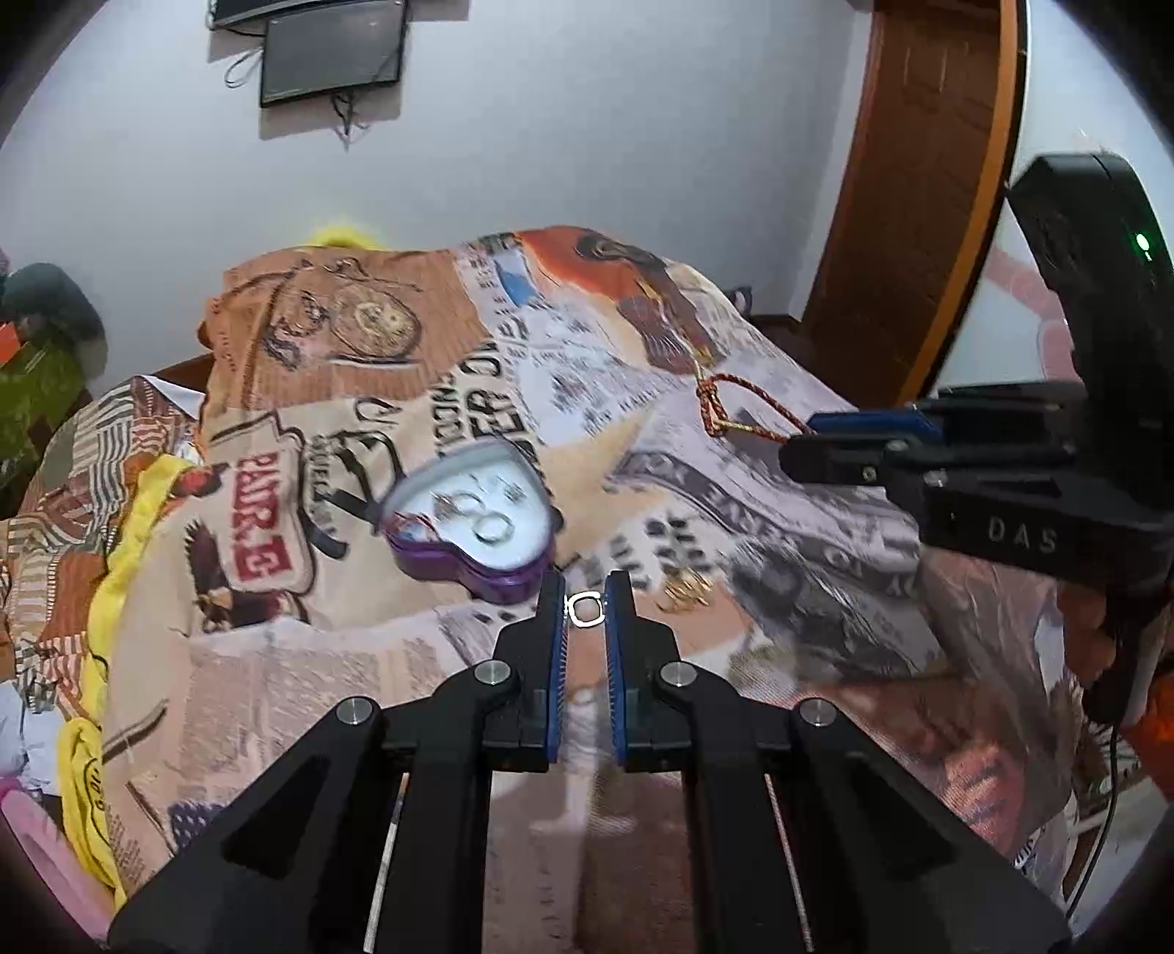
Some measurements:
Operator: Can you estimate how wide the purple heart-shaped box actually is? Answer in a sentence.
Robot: The width across the purple heart-shaped box works out to 9.7 cm.
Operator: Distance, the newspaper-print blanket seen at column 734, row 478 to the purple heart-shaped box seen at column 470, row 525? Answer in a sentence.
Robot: As the crow flies, the newspaper-print blanket to the purple heart-shaped box is 16.4 cm.
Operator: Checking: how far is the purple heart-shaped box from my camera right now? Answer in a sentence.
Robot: The scene depth at the purple heart-shaped box is 24.6 cm.
